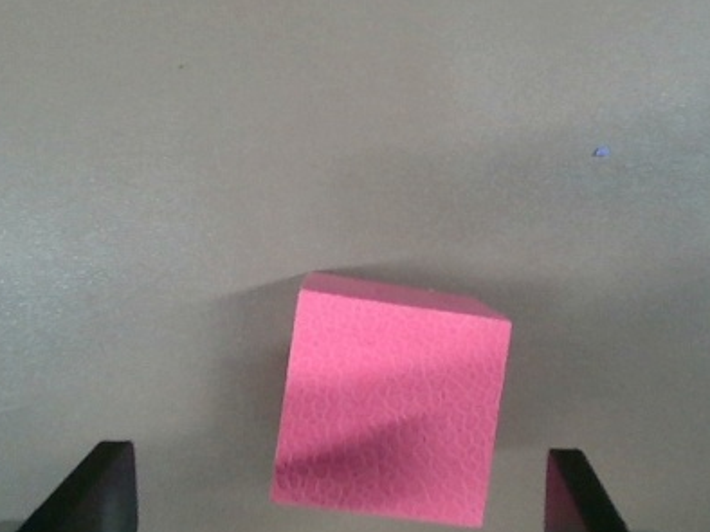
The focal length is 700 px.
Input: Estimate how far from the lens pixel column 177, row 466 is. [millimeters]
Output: 254
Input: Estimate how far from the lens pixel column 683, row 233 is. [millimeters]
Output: 256
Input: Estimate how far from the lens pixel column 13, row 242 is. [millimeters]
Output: 247
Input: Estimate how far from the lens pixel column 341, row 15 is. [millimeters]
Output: 246
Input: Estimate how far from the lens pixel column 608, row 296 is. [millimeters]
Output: 256
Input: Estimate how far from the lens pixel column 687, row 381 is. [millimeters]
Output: 259
